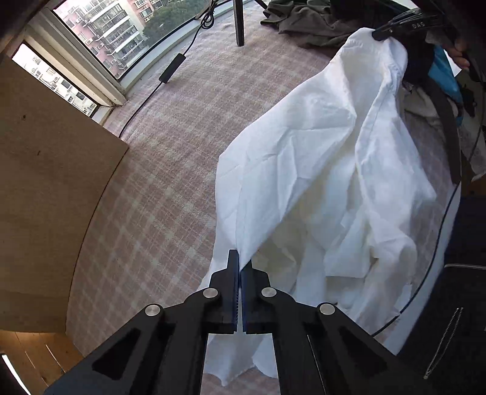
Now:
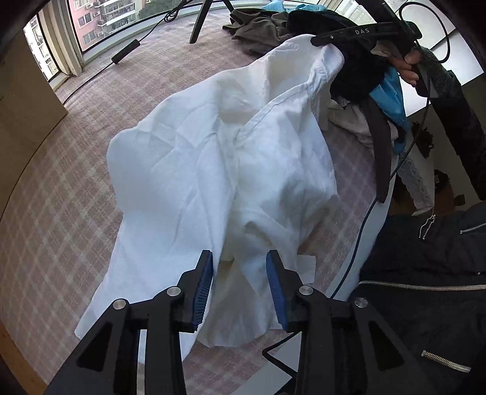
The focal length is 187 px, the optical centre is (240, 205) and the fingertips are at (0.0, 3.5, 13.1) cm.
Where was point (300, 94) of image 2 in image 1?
[389, 96]
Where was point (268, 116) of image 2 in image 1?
[379, 124]
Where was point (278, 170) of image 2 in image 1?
[406, 189]
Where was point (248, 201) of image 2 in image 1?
[391, 227]
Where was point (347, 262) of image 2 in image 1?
[434, 248]
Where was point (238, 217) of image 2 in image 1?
[389, 246]
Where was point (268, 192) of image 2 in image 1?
[402, 214]
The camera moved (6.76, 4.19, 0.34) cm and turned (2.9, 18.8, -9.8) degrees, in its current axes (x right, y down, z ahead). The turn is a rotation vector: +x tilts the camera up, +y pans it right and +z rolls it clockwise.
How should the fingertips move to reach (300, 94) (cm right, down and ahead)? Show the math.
Same point in image 1: (389, 96)
Lens distortion: too large to triangulate
Depth ≈ 18.0 cm
Right of the camera ≈ 6.9 cm
Down from the camera ≈ -12.7 cm
Offset = (right, down, depth) - fingertips = (6.9, -12.7, 18.0) - (0.0, 3.5, 13.1) = (6.9, -16.2, 4.9) cm
Is that point where the fingertips would close? no
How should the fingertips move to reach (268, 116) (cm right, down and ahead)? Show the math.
Same point in image 1: (379, 124)
Lens distortion: large, but it mostly cancels out here
Corrected for the turn = (379, 124) rotated by (-2.9, -18.8, 9.8) degrees = (307, 163)
Disparity in y = 163 - 116 = 47 px
Pixels from centre = 163 - 205 = -42 px
Depth = (focal length * move down - pixels from centre * move ahead) / disparity = (187 * 4.19 - (-42) * 0.34) / 47 = (783.53 - (-14.28)) / 47 = 797.81 / 47 = 17.0 cm
Right of the camera ≈ 2.9 cm
Down from the camera ≈ -8.9 cm
Offset = (right, down, depth) - fingertips = (2.9, -8.9, 17.0) - (0.0, 3.5, 13.1) = (2.9, -12.4, 3.9) cm
Is that point where the fingertips would close? no
